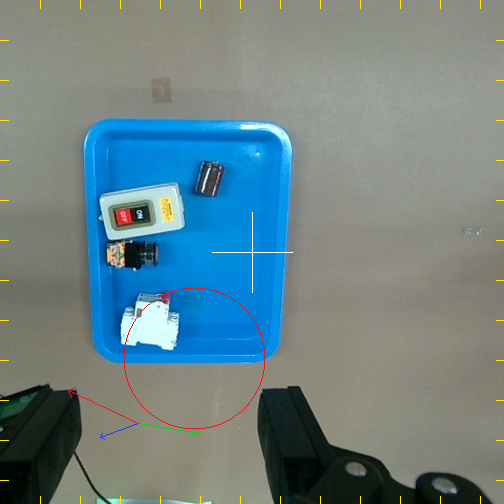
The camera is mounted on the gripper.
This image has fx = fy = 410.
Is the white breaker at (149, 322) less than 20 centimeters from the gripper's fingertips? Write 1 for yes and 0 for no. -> 0
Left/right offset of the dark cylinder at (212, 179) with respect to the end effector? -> right 3.1 centimeters
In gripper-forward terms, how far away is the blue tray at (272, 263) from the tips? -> approx. 40.2 centimeters
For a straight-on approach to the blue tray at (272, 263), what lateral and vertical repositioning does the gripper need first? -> right 11.6 centimeters; up 1.8 centimeters
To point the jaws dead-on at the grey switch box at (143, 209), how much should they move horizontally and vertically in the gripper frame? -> left 5.4 centimeters; up 9.0 centimeters
